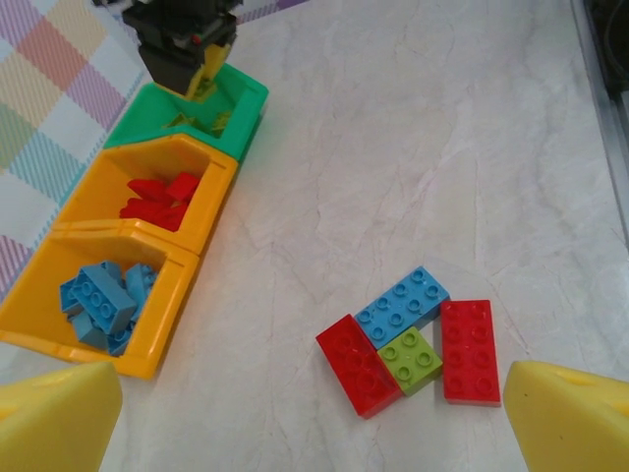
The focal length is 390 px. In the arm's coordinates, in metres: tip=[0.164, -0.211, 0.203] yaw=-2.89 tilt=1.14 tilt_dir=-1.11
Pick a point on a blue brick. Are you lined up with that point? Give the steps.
Blue brick: pixel (409, 304)
Going straight down, the gripper lands at: (440, 464)
Gap right in the picture ≈ 0.001 m
Gap up in the picture ≈ 0.098 m
Picture right, in the arm's axes = (cos(yaw), sin(yaw)) = (cos(-2.89), sin(-2.89)) = (-0.969, -0.249)
Picture up, in the arm's axes = (-sin(yaw), cos(yaw)) = (0.249, -0.969)
Move = gap right × picture right + gap up × picture up = 0.001 × (-0.969, -0.249) + 0.098 × (0.249, -0.969) = (0.023, -0.095) m
Goal = tip + move = (0.164, -0.211) + (0.023, -0.095) = (0.187, -0.306) m
Distance to move = √(0.023² + (-0.095)²) = 0.098 m
Lined up (within 0.02 m)? 0.098 ≥ 0.02, so no
